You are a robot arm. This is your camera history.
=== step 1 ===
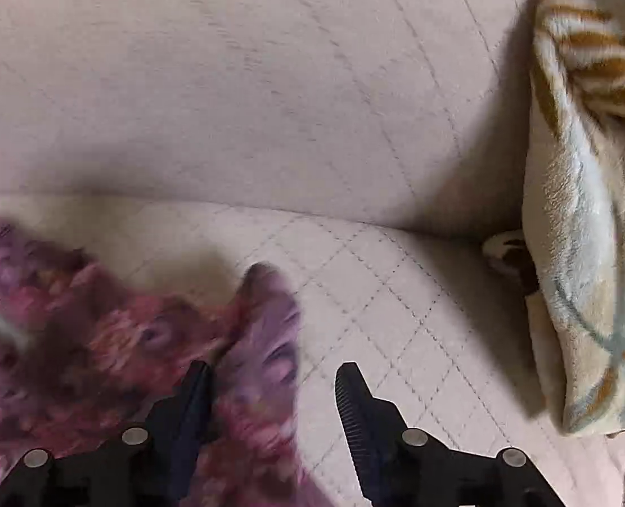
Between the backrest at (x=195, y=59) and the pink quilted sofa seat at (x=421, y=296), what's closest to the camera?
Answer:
The backrest.
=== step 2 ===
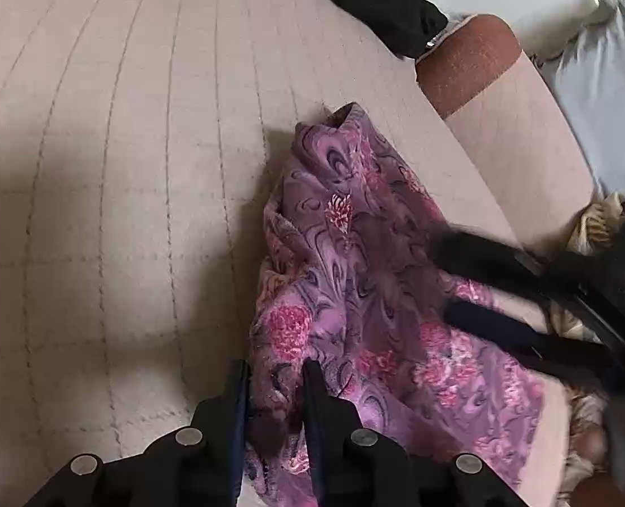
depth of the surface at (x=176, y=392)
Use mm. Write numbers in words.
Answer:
One hundred twenty-six millimetres.
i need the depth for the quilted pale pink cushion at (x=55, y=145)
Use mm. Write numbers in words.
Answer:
One hundred twenty-three millimetres.
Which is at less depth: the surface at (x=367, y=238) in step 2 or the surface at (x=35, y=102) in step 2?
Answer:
The surface at (x=35, y=102) in step 2.
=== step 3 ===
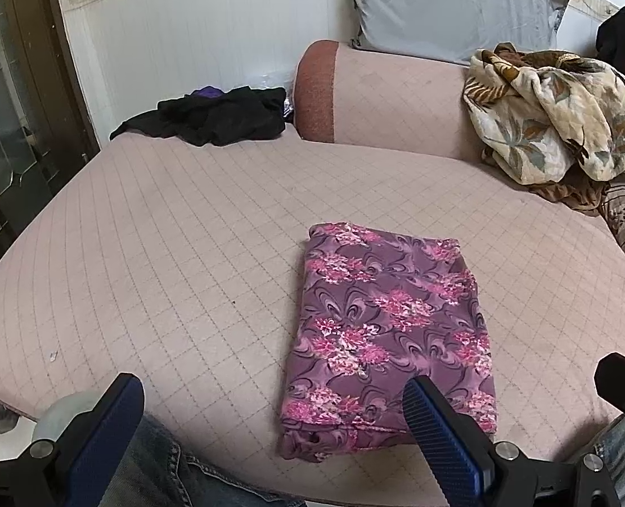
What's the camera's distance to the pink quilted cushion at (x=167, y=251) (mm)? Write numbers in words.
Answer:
Five hundred one millimetres.
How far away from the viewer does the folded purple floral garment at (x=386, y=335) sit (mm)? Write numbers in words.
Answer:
Three hundred forty-seven millimetres.
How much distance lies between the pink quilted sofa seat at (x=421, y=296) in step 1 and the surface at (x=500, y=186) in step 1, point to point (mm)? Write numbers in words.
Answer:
Eighty-seven millimetres.
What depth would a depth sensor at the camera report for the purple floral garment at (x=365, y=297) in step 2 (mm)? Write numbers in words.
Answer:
One hundred ninety-three millimetres.
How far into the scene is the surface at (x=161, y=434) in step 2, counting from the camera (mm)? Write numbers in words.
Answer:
One hundred fifteen millimetres.
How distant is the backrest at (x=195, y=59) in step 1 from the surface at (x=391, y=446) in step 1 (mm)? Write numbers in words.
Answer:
One hundred fifty-two millimetres.
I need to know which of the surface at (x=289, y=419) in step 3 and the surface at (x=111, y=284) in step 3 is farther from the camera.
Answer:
The surface at (x=111, y=284) in step 3.
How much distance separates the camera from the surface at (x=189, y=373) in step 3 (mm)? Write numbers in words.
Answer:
Three hundred fifty millimetres.
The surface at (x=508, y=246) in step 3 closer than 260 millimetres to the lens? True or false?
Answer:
False.
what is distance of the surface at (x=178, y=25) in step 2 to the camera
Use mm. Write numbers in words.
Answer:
Two hundred four millimetres.
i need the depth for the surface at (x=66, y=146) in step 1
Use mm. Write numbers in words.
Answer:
One hundred forty-one millimetres.
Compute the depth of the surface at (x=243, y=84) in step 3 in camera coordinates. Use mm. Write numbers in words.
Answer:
One thousand forty-two millimetres.
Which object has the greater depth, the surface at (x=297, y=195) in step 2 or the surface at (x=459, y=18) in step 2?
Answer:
The surface at (x=459, y=18) in step 2.
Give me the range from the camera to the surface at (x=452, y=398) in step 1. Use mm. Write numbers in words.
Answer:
One hundred ninety-five millimetres.
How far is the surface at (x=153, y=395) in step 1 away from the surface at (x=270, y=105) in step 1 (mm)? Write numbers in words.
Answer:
One hundred thirty-six millimetres.
